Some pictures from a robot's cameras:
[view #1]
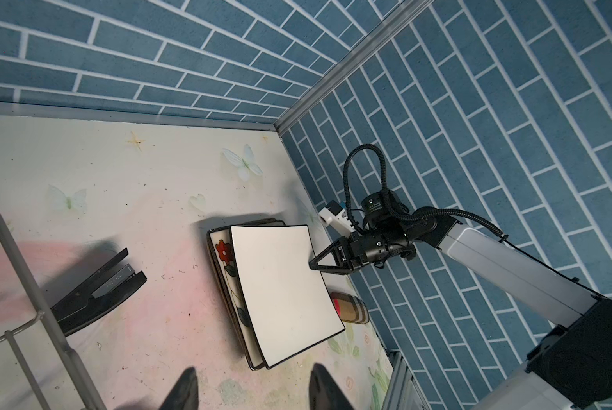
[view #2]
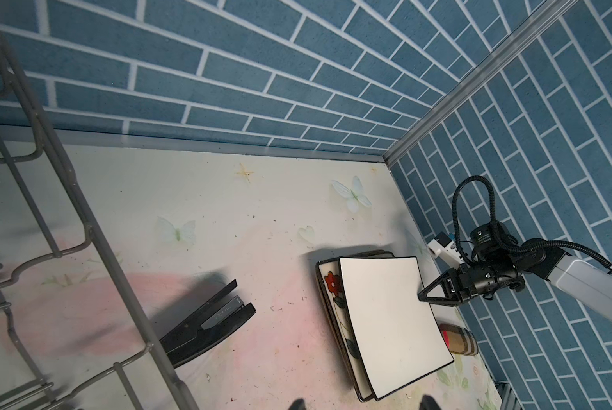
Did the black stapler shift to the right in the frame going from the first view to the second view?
yes
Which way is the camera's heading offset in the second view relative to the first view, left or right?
left
